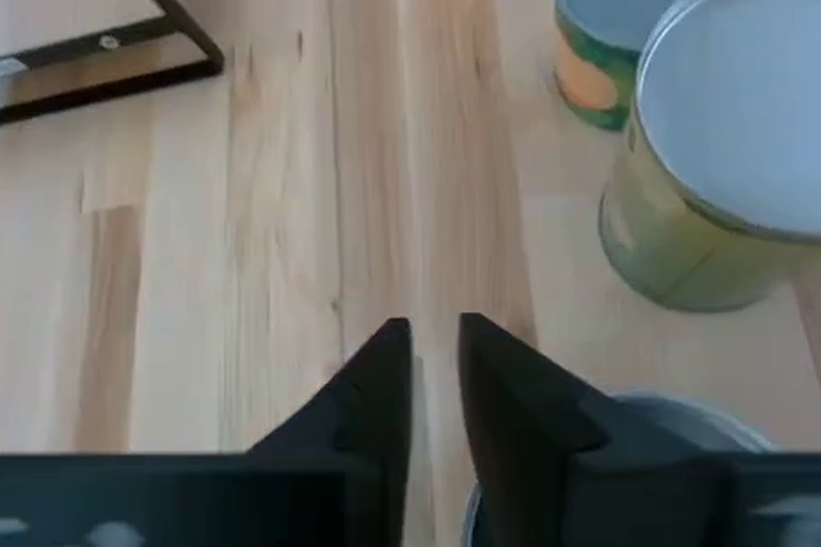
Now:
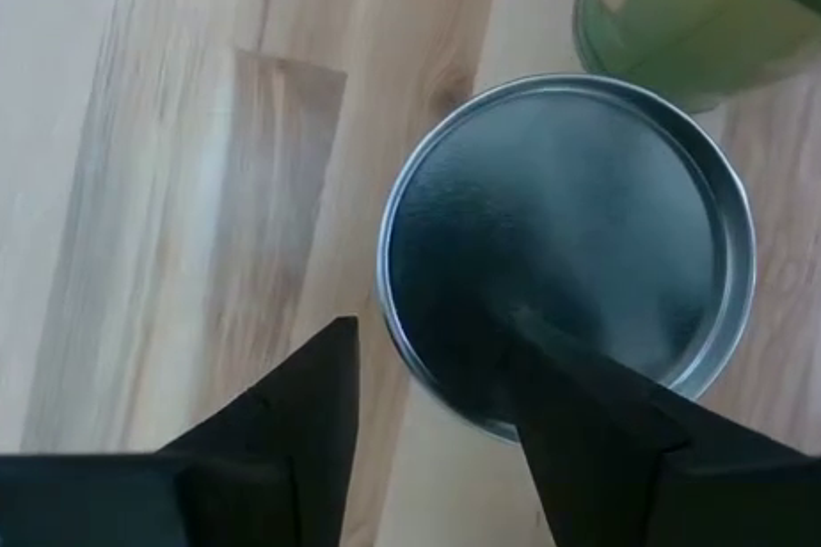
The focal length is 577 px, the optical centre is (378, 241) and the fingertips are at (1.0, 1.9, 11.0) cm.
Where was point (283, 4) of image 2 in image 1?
[353, 314]
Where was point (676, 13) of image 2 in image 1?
[681, 250]
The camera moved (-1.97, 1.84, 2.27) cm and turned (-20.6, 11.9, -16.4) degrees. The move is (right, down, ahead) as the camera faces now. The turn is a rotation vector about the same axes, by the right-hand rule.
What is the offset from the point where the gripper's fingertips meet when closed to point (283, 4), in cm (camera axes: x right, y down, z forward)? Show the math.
In image 1: (353, 314)
Lens distortion: small
Without the rotation = (353, 314) rotated by (20.6, -11.9, 16.4) degrees = (238, 76)
Disparity in y = 76 − 4 = 72 px
Pixels from centre = 76 − 241 = -165 px
Depth = (focal length × move down − pixels from centre × move ahead) / disparity = (577 × 1.84 − (-165) × 2.27) / 72 = (1061.68 − (-374.55)) / 72 = 1436.23 / 72 = 19.9 cm
Right of the camera = (x − centre x) × depth / focal length = (283 − 378) × 19.9 / 577 = -3.3 cm
Down from the camera = (y − centre y) × depth / focal length = (4 − 241) × 19.9 / 577 = -8.2 cm
From the fingertips = (right, down, depth) − fingertips = (-3.3, -8.2, 19.9) − (1.0, 1.9, 11.0) = (-4.3, -10.1, 8.9) cm
Between the fingers? no
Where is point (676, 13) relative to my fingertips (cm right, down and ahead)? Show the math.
In image 1: (681, 250)
Lens distortion: small
Without the rotation = (681, 250) rotated by (20.6, -11.9, 16.4) degrees = (564, 112)
Disparity in x = 564 − 676 = -112 px
Pixels from centre = 564 − 378 = 186 px
Depth = (focal length × move right − pixels from centre × move ahead) / disparity = (577 × (-1.97) − 186 × 2.27) / (-112) = (-1136.69 − 422.22) / (-112) = -1558.91 / (-112) = 13.9 cm
Right of the camera = (x − centre x) × depth / focal length = (676 − 378) × 13.9 / 577 = 7.2 cm
Down from the camera = (y − centre y) × depth / focal length = (13 − 241) × 13.9 / 577 = -5.5 cm
From the fingertips = (right, down, depth) − fingertips = (7.2, -5.5, 13.9) − (1.0, 1.9, 11.0) = (6.2, -7.4, 2.9) cm
Between the fingers? no
